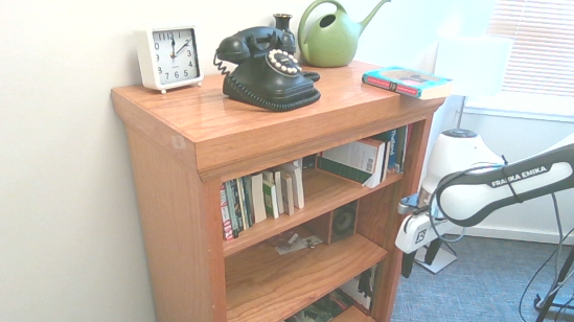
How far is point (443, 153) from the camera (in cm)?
81.1
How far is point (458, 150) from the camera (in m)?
0.796
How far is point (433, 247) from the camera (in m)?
0.986
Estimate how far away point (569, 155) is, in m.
0.607
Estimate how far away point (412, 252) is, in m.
0.906
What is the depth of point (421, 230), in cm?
87.6
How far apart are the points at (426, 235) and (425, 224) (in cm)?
4.2
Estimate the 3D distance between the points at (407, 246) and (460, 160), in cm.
20.1
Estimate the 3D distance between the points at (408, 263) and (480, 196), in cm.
28.8
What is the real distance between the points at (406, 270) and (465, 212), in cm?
27.5
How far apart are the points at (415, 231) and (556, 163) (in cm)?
29.9
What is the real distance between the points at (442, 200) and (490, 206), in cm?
7.9
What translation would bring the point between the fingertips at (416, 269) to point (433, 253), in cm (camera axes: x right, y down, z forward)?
4.0, -3.7, 0.1
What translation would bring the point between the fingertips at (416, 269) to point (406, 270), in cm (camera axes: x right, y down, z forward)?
-3.6, -0.6, -4.1
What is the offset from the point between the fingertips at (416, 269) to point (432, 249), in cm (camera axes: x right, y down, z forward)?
3.7, -4.7, 0.1
